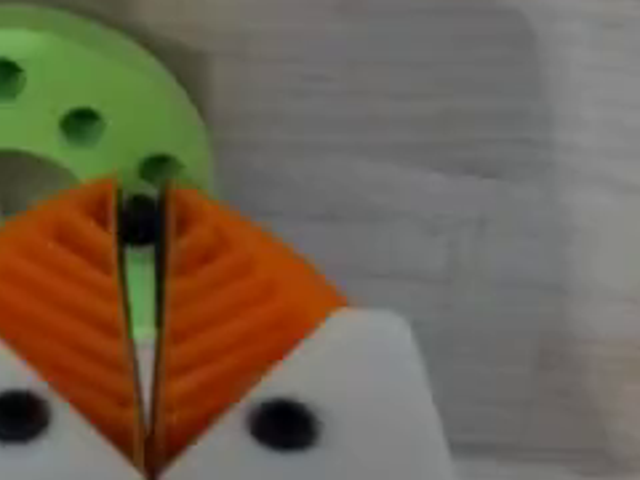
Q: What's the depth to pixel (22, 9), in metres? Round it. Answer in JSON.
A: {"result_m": 0.19}
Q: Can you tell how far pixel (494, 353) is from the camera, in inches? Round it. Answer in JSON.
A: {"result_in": 11}
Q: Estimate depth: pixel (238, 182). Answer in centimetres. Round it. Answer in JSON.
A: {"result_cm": 23}
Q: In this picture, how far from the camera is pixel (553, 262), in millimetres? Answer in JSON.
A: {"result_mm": 257}
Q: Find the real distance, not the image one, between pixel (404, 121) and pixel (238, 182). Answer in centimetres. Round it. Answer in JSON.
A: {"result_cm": 4}
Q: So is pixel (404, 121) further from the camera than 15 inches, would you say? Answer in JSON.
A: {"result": false}
